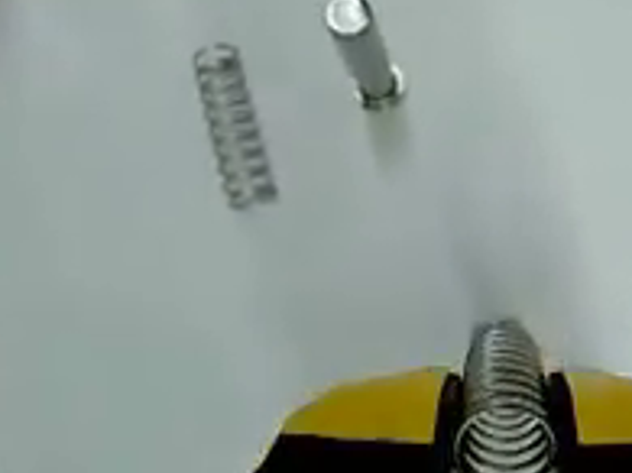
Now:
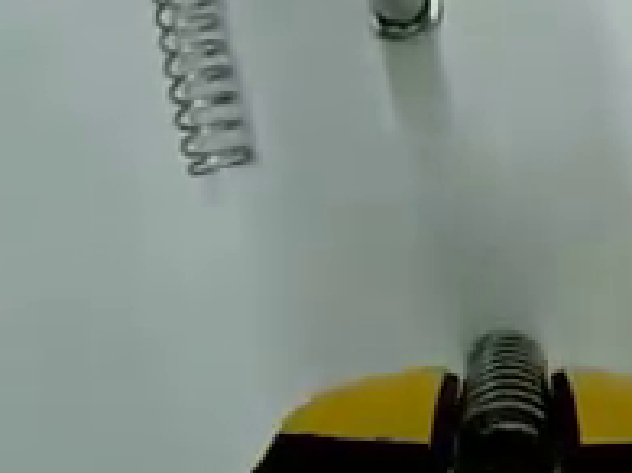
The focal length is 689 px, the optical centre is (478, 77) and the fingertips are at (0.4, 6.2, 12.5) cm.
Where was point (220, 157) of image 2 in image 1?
[252, 194]
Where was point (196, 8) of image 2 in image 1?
[229, 88]
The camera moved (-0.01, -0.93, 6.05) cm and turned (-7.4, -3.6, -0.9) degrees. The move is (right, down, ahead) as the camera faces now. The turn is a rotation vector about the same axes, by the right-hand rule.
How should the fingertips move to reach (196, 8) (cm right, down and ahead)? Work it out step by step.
Match in image 1: (229, 88)
Lens distortion: large, but it has little effect on this depth
With the camera's turn undone = (229, 88) rotated by (7.4, 3.6, 0.9) degrees = (276, -4)
Parallax in x = 276 - 196 = 80 px
Pixels from centre = 276 - 478 = -202 px
Depth = (focal length * move right - pixels from centre * move ahead) / parallax = (689 * (-0.01) - (-202) * 6.05) / 80 = (-6.89 - (-1222.1)) / 80 = 1215.21 / 80 = 15.2 cm
Right of the camera ≈ -6.6 cm
Down from the camera ≈ -1.6 cm
From the fingertips = (right, down, depth) - fingertips = (-6.6, -1.6, 15.2) - (0.4, 6.2, 12.5) = (-7.0, -7.8, 2.7) cm
Is that point where the fingertips would close? no
